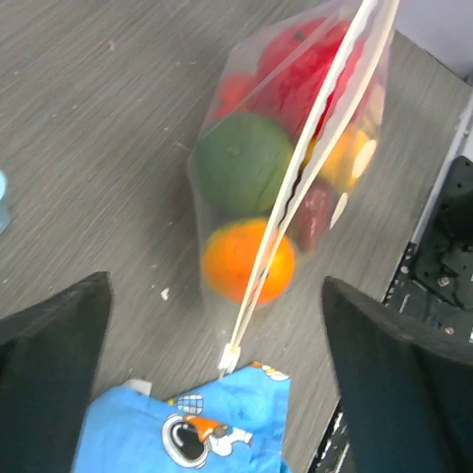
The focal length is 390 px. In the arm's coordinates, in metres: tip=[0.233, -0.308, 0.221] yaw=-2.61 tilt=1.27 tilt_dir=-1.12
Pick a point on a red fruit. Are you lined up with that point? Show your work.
Red fruit: at (287, 99)
Going straight down, the gripper lands at: (154, 341)
Error right in the image ≈ 0.062 m
Error up in the image ≈ 0.145 m
Image right, in the arm's axes = (cos(yaw), sin(yaw)) = (cos(-2.61), sin(-2.61)) = (-0.862, -0.507)
Image up, in the arm's axes = (-sin(yaw), cos(yaw)) = (0.507, -0.862)
Move = error right × image right + error up × image up = 0.062 × (-0.862, -0.507) + 0.145 × (0.507, -0.862) = (0.020, -0.156) m
Target = tip + move = (0.233, -0.308) + (0.020, -0.156) = (0.253, -0.464) m
Distance to move = √(0.020² + (-0.156)²) = 0.157 m
Lined up (within 0.02 m)? 0.157 ≥ 0.02, so no
